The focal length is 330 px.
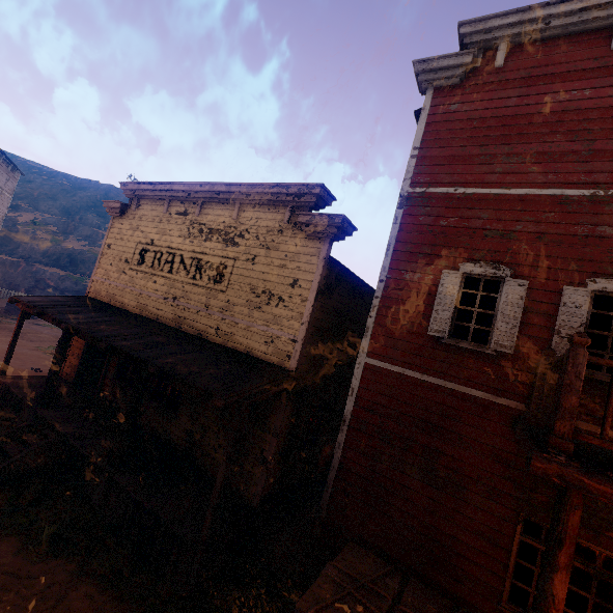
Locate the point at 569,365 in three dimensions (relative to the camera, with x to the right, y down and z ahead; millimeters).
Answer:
(2491, 554, 3234)

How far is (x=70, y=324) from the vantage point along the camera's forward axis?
8.94 metres

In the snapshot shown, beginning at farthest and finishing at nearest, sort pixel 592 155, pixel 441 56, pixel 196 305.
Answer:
pixel 196 305
pixel 441 56
pixel 592 155

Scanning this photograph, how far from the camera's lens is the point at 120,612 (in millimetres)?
5589

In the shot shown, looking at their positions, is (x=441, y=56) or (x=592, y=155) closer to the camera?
(x=592, y=155)

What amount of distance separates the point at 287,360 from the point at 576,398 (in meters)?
5.81

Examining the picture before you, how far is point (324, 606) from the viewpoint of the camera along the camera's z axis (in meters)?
4.59

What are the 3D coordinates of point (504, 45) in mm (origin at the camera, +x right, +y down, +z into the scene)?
(4273, -5657, 7121)

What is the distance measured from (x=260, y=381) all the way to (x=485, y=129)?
23.6 feet

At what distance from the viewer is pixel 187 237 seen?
10.8m

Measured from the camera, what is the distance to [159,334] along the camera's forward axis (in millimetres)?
9284

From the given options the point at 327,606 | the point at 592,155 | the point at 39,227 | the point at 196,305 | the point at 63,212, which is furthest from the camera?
the point at 63,212

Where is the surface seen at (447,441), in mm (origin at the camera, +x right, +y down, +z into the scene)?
(2640, 2521, 6392)

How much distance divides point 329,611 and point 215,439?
501 cm

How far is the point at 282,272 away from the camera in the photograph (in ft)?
28.7

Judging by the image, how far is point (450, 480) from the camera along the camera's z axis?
6244mm

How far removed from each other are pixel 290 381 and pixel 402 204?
481 centimetres

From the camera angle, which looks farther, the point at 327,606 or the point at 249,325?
the point at 249,325

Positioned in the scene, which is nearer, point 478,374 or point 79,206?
point 478,374

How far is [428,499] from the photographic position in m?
6.37

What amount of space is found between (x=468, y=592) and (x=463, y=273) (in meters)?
5.60

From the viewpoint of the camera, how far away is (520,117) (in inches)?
268

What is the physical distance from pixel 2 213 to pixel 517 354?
34260 millimetres
